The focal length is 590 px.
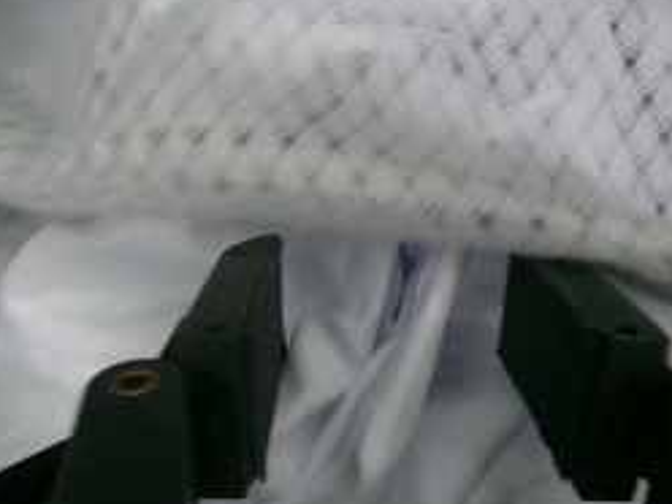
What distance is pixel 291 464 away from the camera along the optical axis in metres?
0.142

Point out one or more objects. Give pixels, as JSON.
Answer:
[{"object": "white garment", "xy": [367, 413]}, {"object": "mesh laundry bag", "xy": [527, 88]}]

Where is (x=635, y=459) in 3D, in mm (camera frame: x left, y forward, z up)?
(-37, 71, -25)

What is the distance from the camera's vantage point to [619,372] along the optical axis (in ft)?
0.231

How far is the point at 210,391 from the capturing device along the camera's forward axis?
69 millimetres

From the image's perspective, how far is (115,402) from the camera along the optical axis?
6.2 centimetres

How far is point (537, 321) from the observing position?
0.087m

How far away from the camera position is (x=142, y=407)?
0.203ft

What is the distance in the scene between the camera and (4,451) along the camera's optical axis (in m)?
0.160

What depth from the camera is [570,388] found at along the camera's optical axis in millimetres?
76

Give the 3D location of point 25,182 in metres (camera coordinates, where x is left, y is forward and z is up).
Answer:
(0.055, 0.104, 0.012)
